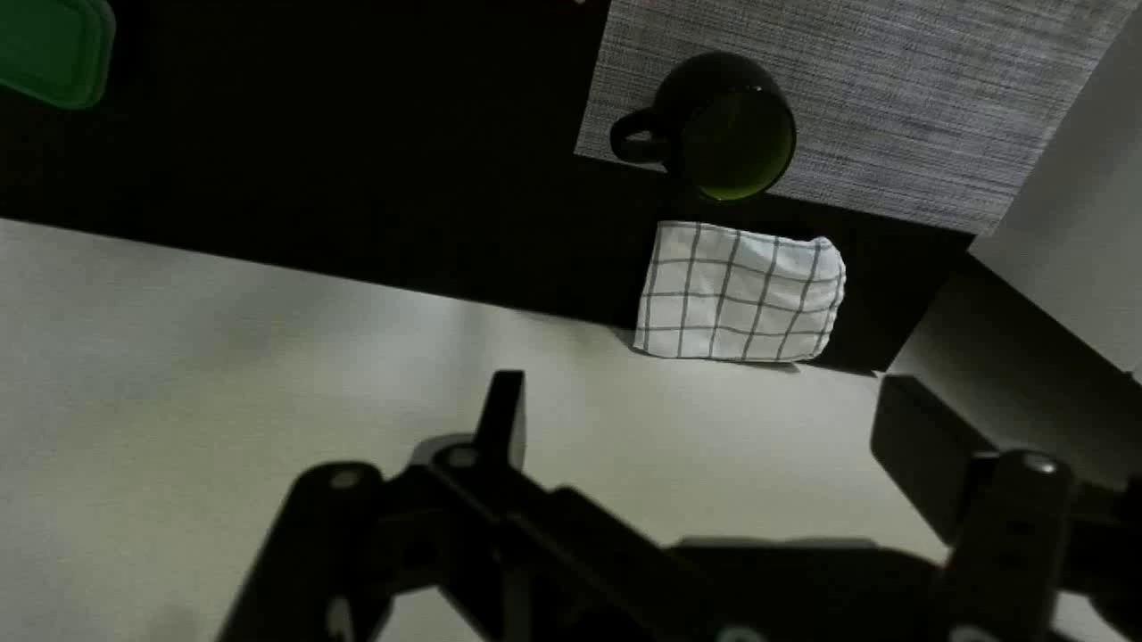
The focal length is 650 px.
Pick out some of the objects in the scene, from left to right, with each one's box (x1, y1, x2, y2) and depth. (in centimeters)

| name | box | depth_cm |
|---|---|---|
| gray woven placemat | [576, 0, 1139, 233] | 59.1 |
| black mug | [610, 53, 796, 201] | 47.6 |
| white checkered cloth | [633, 221, 846, 362] | 65.9 |

